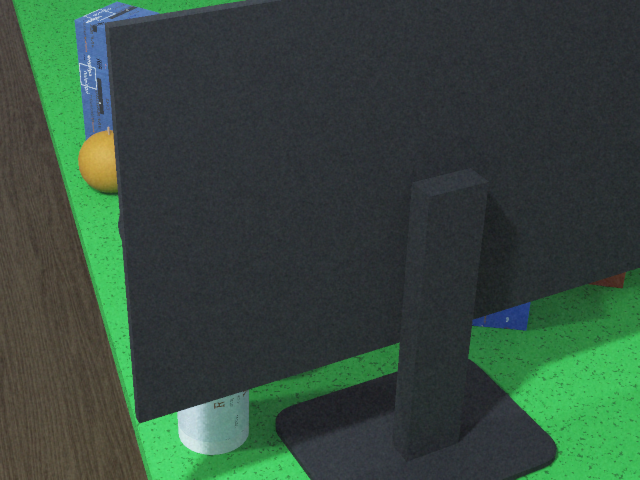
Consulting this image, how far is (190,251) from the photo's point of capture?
0.825 metres

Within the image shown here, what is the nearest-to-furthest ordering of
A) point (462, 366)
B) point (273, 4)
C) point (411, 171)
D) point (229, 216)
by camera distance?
1. point (273, 4)
2. point (229, 216)
3. point (411, 171)
4. point (462, 366)

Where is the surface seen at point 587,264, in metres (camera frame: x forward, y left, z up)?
(1.046, -0.244, -0.022)

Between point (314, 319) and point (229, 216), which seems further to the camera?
point (314, 319)

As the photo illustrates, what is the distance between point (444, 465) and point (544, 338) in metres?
0.239

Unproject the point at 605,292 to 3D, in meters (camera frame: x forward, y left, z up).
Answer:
(1.269, -0.315, -0.058)

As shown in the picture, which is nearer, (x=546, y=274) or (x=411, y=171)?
(x=411, y=171)

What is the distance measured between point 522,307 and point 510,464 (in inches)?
8.61

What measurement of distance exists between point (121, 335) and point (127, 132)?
0.466m

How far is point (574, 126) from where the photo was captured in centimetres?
95.1

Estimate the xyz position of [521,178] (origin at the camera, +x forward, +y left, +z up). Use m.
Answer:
(0.951, -0.167, 0.051)

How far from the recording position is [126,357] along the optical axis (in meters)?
1.150

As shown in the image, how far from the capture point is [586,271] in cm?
105.0

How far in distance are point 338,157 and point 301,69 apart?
0.082 meters

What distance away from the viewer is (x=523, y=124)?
3.024 feet

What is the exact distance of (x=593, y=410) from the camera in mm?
1098

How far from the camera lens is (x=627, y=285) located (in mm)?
1282

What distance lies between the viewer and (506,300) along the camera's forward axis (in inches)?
40.02

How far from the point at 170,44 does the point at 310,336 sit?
289mm

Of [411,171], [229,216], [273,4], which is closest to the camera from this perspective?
[273,4]

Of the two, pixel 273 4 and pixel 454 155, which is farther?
pixel 454 155

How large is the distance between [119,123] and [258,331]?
22.3 cm

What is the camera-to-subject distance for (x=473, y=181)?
35.29 inches
